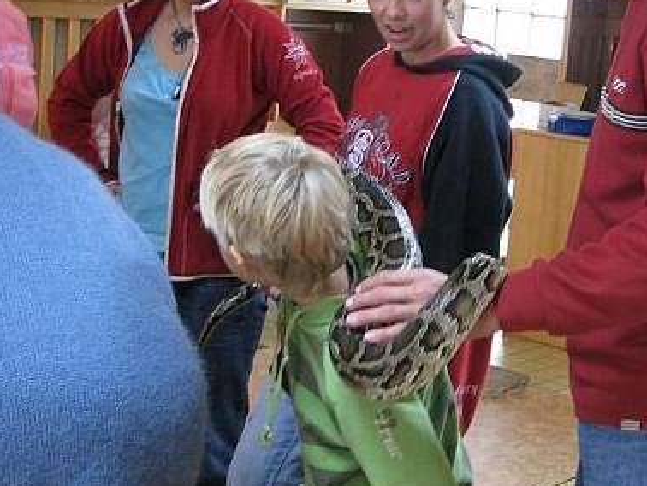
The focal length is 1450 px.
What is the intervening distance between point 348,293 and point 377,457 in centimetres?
25

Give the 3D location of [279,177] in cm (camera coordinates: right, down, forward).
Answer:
(-6, -9, 194)

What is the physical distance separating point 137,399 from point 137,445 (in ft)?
0.18

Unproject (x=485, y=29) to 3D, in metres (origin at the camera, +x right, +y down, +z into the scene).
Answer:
(0.90, -1.19, 8.06)

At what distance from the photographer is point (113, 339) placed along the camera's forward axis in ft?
5.59

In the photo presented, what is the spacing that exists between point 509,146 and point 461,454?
71cm

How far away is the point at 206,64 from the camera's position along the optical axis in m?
3.18

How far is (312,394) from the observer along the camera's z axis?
83.5 inches

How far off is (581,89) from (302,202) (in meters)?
4.98

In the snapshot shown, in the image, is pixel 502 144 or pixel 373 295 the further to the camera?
pixel 502 144

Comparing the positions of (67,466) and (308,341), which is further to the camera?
(308,341)

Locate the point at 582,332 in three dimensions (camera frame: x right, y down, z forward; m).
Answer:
(0.35, 0.12, 1.94)

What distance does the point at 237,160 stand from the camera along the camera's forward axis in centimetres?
197

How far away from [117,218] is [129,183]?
55.9 inches

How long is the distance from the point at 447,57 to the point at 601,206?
77 cm

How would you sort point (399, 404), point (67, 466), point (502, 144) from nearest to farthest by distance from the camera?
1. point (67, 466)
2. point (399, 404)
3. point (502, 144)

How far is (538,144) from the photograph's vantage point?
652 cm

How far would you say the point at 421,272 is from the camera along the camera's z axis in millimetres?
1949

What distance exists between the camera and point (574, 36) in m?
6.89

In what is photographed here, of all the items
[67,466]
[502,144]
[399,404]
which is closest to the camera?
[67,466]

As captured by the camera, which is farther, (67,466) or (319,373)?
(319,373)

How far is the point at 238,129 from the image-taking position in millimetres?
3235

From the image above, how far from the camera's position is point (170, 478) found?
1785mm
